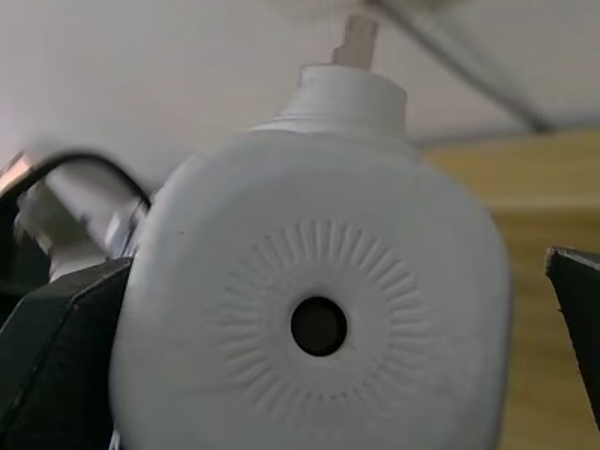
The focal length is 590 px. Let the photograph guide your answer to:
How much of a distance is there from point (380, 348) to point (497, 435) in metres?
0.02

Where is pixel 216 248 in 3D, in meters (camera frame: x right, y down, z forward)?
(-0.012, 0.003, 0.082)

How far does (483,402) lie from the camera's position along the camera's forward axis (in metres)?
0.08

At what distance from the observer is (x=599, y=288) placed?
0.286 feet

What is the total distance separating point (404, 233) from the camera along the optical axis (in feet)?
0.28

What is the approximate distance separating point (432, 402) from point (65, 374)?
0.05 meters

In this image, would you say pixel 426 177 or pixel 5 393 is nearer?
pixel 5 393

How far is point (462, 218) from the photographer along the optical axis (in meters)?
0.09

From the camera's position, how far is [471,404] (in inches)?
3.12

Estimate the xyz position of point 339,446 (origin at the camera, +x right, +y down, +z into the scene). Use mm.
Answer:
(5, 30, 79)

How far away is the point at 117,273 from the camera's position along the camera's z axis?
0.09m

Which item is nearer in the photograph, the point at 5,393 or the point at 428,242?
the point at 5,393

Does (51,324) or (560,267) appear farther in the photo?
(560,267)

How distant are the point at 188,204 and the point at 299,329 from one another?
2.4cm

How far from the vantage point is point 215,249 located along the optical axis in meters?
0.08

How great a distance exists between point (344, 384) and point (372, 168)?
0.03 m

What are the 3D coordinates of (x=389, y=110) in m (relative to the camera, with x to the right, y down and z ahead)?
(0.014, -0.018, 0.092)

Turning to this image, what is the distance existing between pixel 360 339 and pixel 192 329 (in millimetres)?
23

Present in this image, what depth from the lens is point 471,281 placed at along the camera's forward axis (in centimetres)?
8.4

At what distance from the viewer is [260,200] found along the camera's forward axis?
0.08 m

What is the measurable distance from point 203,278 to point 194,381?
1.4cm
